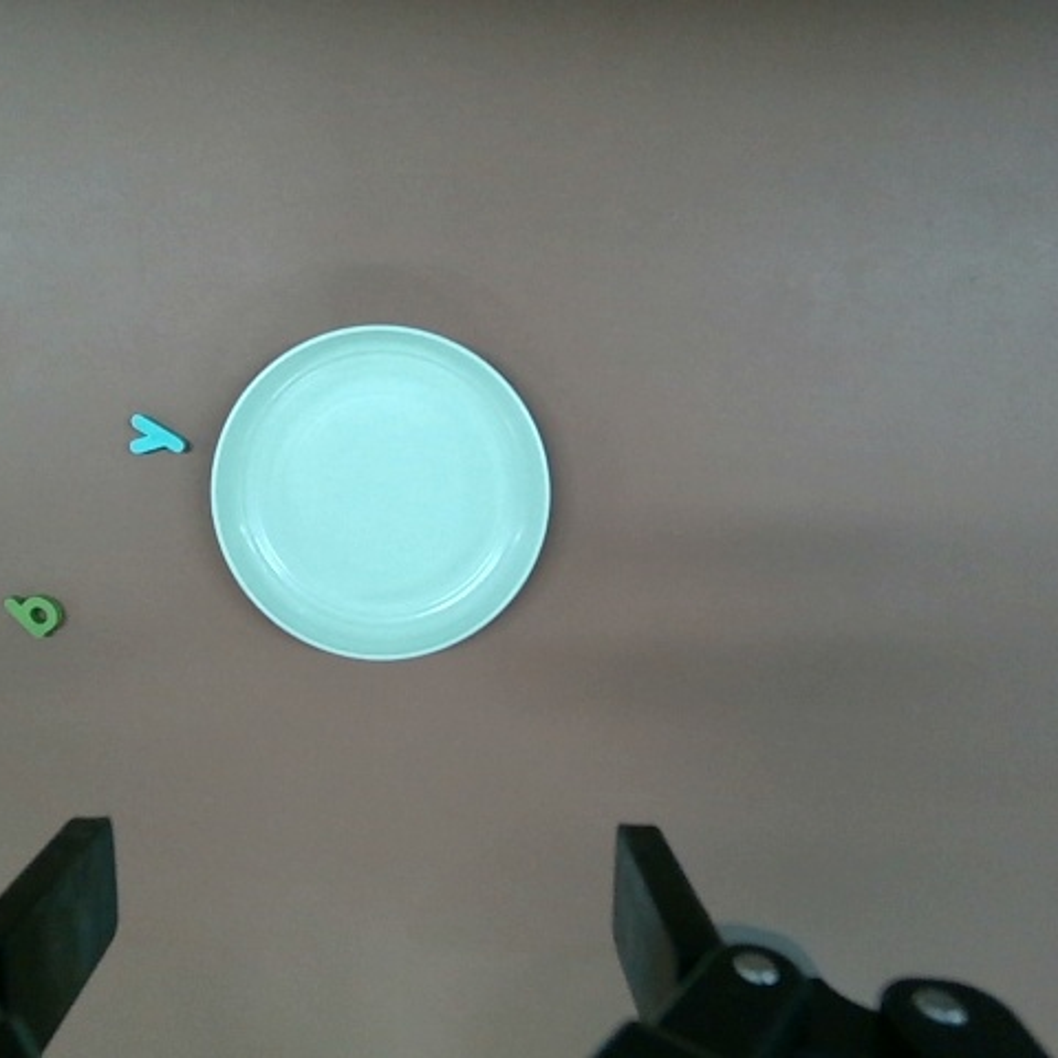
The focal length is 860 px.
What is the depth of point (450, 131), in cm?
48.4
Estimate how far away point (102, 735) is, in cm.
56.1
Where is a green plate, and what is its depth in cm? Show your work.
Position in the image: (380, 492)
Edge pixels: (210, 493), (552, 493)
Span in pixels = 552 − 210 = 342 px
True span ≈ 20.1 cm
Distance from the camera = focal length × true span / span in pixels = 860 × 20.1 / 342 = 50.5 cm
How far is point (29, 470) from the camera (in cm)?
52.6
